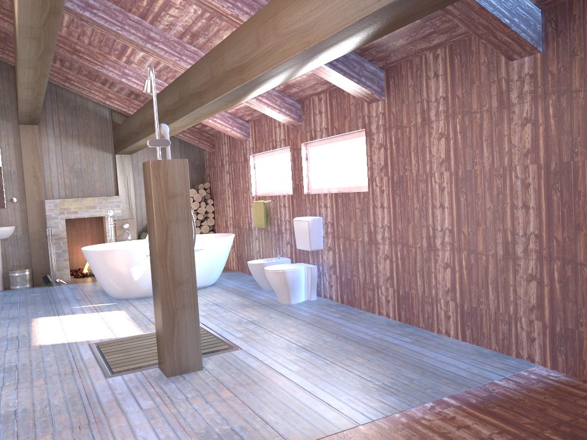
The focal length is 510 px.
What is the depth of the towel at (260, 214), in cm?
686.2
